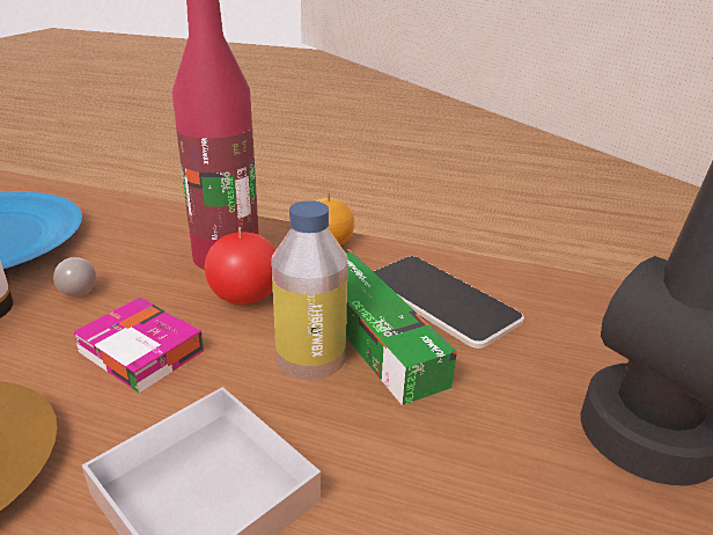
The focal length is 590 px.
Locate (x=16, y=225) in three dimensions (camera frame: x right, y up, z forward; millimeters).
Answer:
(-418, 52, 710)

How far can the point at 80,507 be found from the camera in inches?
14.83

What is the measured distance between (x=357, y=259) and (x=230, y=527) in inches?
11.46

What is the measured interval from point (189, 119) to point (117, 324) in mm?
202

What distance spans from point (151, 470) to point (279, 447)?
91 millimetres

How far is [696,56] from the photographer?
7.986ft

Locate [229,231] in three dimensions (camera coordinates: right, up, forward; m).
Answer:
(-0.133, 0.038, 0.614)

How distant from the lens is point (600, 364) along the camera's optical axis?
52.3 cm

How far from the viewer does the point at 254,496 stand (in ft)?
1.268

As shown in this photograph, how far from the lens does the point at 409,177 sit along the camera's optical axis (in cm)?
255.6

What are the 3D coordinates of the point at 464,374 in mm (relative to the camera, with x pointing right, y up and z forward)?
(92, -91, 505)

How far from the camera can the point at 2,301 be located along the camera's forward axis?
551mm

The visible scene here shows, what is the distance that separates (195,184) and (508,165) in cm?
233.0

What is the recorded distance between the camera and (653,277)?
1.297ft

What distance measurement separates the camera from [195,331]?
50.4 cm

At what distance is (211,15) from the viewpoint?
0.530 metres

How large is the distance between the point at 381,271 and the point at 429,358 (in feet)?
0.617
